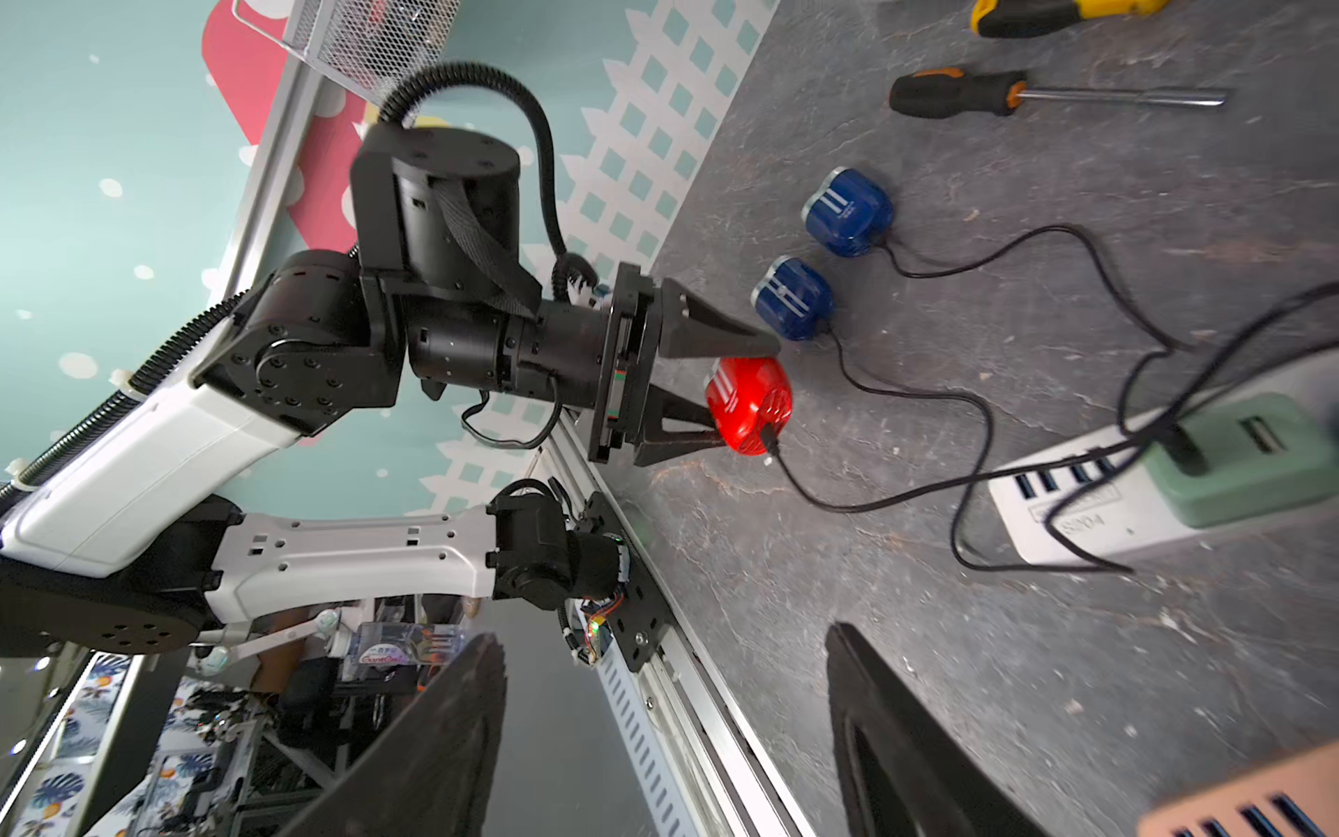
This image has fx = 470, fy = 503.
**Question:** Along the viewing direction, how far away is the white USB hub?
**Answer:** 21.7 cm.

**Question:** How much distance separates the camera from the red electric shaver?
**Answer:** 26.8 cm.

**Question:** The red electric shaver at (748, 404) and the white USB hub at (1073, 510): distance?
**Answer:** 15.7 cm.

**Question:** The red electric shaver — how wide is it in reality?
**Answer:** 4.9 cm.

